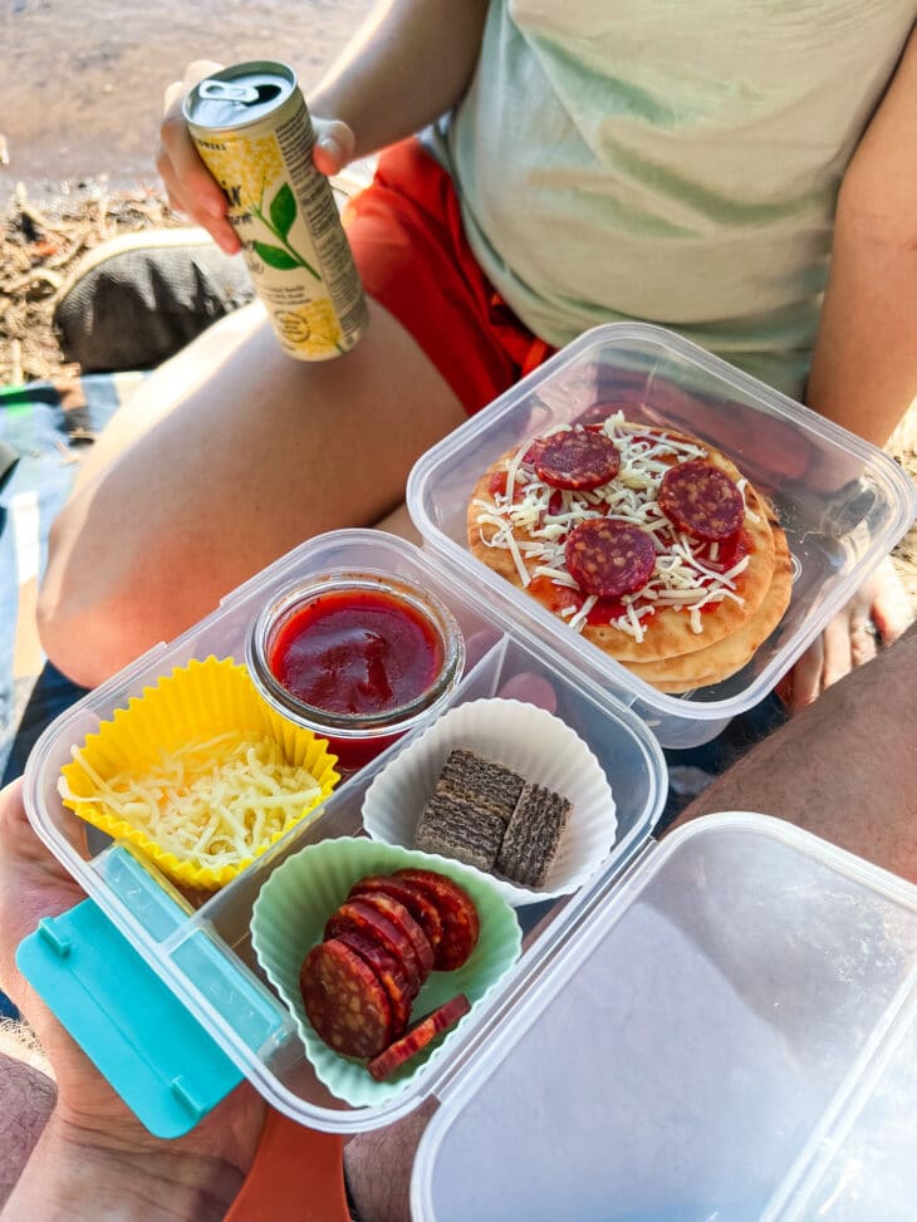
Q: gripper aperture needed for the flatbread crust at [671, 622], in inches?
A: 3.9 in, roughly.
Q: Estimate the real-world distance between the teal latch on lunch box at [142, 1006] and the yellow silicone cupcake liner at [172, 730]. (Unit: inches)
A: My estimate is 3.3 in.
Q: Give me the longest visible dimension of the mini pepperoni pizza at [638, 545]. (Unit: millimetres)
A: Somewhere around 103 mm.
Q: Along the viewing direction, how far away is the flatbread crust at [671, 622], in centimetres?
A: 47.0 cm or so.
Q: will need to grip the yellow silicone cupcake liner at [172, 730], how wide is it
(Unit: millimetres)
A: Around 63 mm across.
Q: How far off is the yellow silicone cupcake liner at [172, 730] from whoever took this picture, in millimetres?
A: Looks like 448 mm.
